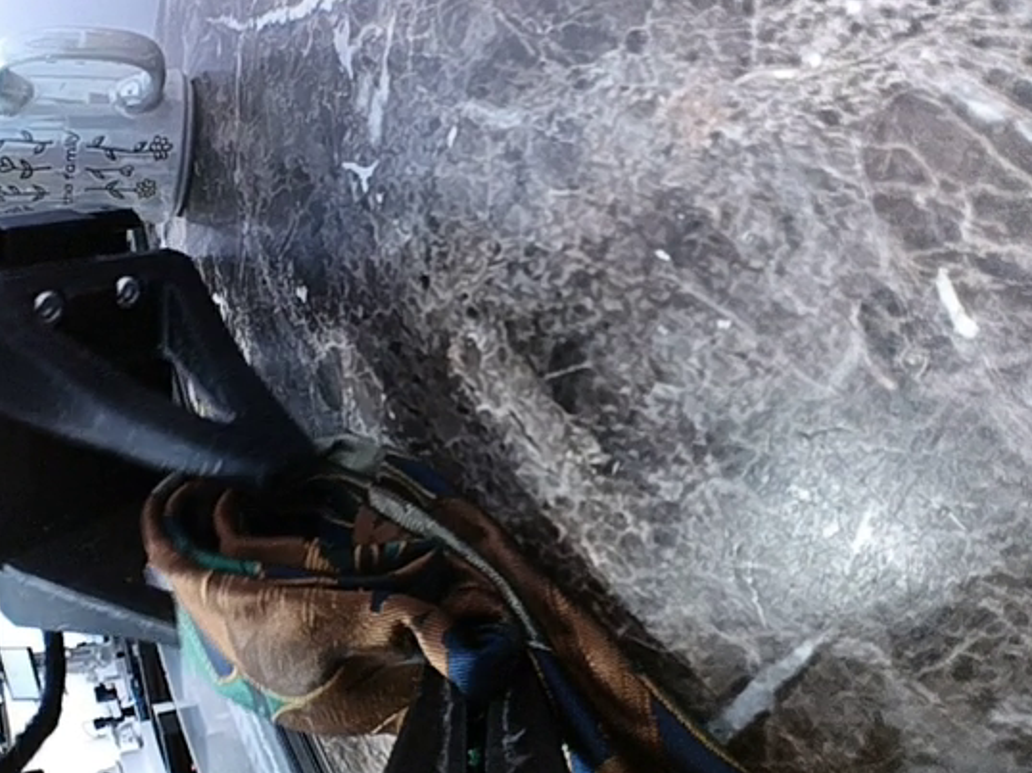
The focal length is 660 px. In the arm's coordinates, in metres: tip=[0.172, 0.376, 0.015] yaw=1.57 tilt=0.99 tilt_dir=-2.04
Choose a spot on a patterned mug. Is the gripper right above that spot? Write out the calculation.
Patterned mug: pixel (66, 131)
Spot straight below the gripper: (525, 667)
Error right in the picture ≈ -0.250 m
Error up in the picture ≈ 0.147 m
Picture right, in the arm's axes = (cos(yaw), sin(yaw)) = (cos(1.57), sin(1.57)) = (0.001, 1.000)
Picture up, in the arm's axes = (-sin(yaw), cos(yaw)) = (-1.000, 0.001)
Move = error right × picture right + error up × picture up = -0.250 × (0.001, 1.000) + 0.147 × (-1.000, 0.001) = (-0.147, -0.250) m
Goal = tip + move = (0.172, 0.376) + (-0.147, -0.250) = (0.025, 0.126) m
Length of the move = √((-0.147)² + (-0.250)²) = 0.290 m
Lined up (within 0.02 m)? 0.290 ≥ 0.02, so no
